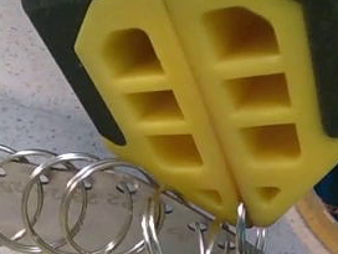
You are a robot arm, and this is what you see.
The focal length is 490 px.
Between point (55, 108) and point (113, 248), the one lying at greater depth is point (55, 108).
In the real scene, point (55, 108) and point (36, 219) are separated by 281 millimeters, point to point.
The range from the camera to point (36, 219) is 104 millimeters.
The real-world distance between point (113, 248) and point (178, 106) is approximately 36 millimeters.
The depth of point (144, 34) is 86 millimeters.
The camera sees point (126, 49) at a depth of 86 millimeters.
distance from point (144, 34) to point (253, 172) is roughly 33 millimeters
